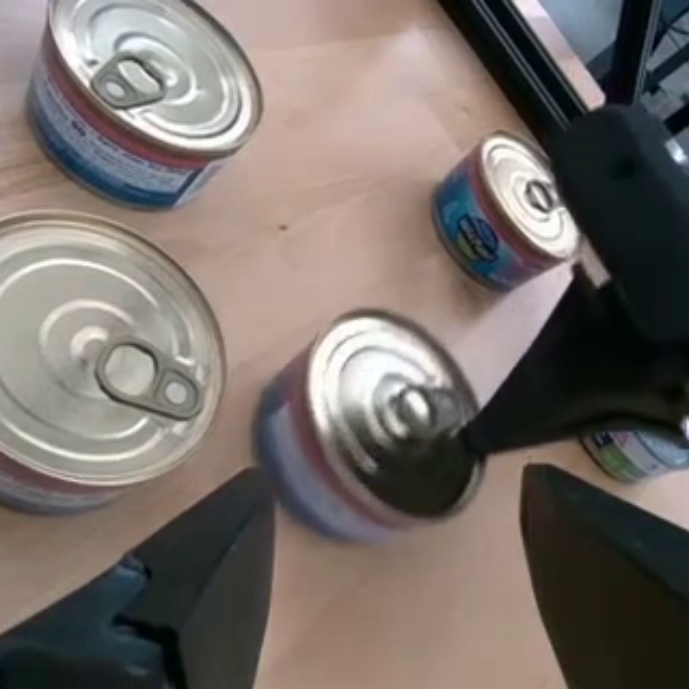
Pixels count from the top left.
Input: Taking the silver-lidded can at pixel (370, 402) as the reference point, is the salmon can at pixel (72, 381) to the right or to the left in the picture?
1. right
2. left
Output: 2. left
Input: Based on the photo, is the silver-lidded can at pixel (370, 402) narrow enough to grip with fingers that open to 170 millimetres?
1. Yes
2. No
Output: 1. Yes
